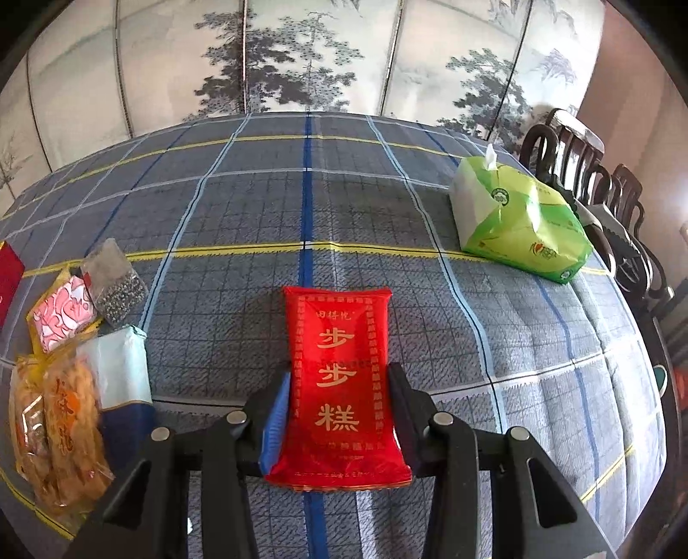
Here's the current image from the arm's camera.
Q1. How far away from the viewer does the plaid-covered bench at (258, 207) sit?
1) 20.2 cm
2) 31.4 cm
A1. 1

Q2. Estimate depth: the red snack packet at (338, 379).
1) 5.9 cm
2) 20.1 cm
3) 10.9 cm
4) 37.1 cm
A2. 3

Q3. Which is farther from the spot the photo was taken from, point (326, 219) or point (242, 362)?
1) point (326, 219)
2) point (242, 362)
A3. 1

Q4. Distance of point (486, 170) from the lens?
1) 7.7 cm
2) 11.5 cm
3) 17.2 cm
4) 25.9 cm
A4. 3

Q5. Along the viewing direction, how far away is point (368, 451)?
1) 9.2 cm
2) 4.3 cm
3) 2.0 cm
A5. 1

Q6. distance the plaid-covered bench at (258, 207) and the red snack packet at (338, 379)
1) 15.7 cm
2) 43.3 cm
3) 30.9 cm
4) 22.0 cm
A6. 1

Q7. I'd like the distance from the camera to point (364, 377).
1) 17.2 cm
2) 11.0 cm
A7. 2

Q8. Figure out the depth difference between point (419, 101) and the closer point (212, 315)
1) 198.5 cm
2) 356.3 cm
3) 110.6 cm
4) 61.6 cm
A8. 4

